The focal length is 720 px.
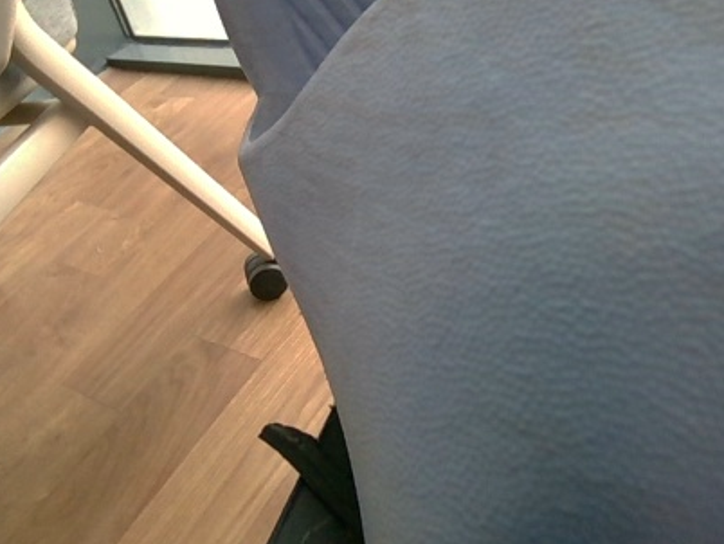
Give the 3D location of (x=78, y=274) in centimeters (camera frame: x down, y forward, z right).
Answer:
(0.4, 112.8, -45.5)

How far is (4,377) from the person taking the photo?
967mm

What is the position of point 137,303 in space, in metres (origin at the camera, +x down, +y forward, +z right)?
(0.046, 1.038, -0.329)

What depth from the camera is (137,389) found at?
35.37 inches

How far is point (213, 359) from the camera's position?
91.2cm

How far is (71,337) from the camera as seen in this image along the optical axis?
100.8 centimetres

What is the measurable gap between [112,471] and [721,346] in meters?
0.83

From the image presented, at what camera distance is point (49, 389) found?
93.0 centimetres

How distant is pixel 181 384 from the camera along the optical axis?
89.0 cm

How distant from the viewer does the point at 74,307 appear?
3.476 ft

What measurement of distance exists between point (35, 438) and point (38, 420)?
2.7 cm

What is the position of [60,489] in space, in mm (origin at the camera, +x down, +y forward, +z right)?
(247, 808, -344)

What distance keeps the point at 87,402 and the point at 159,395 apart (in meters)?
0.10

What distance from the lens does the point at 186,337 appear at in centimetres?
95.8

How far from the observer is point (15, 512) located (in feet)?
2.62
